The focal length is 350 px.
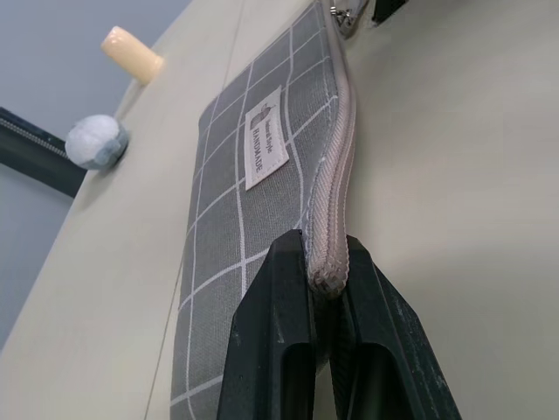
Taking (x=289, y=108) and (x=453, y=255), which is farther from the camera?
(x=289, y=108)

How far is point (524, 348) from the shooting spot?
0.252 feet

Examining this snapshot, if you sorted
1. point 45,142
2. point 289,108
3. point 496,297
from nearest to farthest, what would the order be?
point 496,297, point 289,108, point 45,142

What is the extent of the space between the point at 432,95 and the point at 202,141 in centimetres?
13.3

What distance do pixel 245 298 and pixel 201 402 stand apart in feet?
0.233

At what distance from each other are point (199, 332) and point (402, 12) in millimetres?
175

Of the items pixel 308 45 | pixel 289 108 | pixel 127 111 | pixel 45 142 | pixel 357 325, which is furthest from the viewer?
pixel 45 142

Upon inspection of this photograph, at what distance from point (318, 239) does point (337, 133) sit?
0.048 meters

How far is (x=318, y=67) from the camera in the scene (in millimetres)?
156

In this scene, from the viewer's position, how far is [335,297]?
0.068m

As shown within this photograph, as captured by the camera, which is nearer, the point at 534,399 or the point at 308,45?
the point at 534,399

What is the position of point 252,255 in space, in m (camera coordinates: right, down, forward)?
(-0.009, 0.016, 0.123)

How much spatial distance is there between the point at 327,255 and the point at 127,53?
0.614 m

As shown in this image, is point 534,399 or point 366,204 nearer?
point 534,399

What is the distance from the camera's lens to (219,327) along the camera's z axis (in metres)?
0.121

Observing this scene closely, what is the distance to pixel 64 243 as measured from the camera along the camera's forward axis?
1.533 ft

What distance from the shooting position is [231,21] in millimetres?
408

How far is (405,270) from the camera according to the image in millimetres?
103

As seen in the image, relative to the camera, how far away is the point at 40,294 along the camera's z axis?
1.411 ft

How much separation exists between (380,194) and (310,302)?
2.75 inches

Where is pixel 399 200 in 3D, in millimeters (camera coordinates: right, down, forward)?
(41, -3, 117)

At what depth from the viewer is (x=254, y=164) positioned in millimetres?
146

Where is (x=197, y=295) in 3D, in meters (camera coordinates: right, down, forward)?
(-0.033, 0.034, 0.139)
